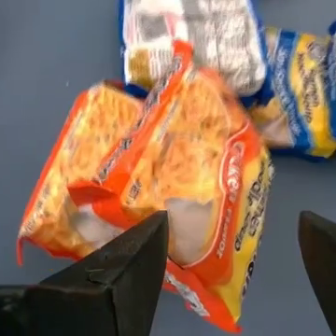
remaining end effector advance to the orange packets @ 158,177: 2.3 centimetres.
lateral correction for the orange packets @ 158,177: Left.
